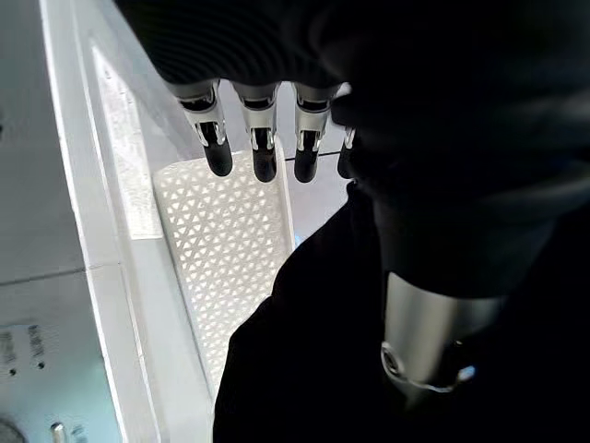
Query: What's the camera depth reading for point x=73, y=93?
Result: 0.178 m.
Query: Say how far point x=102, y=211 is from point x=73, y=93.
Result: 0.074 m.
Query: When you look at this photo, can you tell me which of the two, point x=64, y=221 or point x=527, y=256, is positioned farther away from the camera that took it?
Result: Point x=64, y=221.
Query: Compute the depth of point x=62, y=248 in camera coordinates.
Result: 0.166 m.
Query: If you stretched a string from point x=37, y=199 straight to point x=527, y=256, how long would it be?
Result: 0.225 m.
